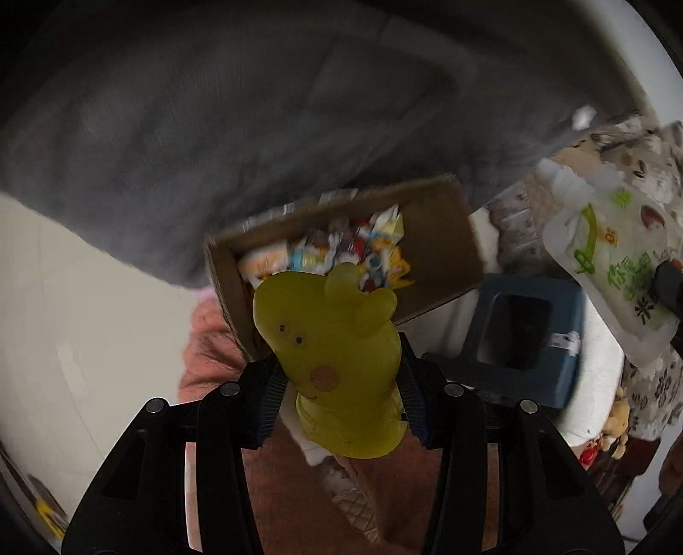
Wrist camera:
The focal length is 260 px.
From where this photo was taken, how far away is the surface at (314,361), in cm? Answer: 9.1
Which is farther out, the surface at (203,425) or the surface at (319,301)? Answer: surface at (319,301)
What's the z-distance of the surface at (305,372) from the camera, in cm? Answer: 9.2
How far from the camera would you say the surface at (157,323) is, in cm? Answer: 53.4
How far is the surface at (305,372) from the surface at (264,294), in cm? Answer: 3.4
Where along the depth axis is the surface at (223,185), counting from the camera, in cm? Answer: 15.6
